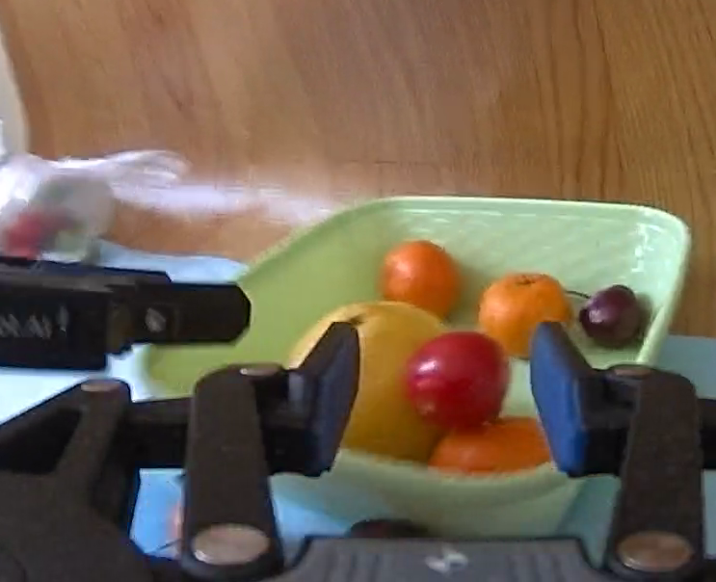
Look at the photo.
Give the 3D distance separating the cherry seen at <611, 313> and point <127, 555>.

Approximately 9.3 inches.

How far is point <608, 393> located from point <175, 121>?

Somewhere around 17.1 inches.

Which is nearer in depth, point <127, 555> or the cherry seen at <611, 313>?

Point <127, 555>, by the look of it.

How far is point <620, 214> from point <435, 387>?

I'd say 5.2 inches.

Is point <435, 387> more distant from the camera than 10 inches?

no

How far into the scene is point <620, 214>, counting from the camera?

Roughly 10.8 inches from the viewpoint.

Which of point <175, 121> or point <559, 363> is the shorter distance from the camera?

Point <559, 363>, it seems.

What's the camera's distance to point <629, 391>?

Point <629, 391> sits about 3.7 inches away.

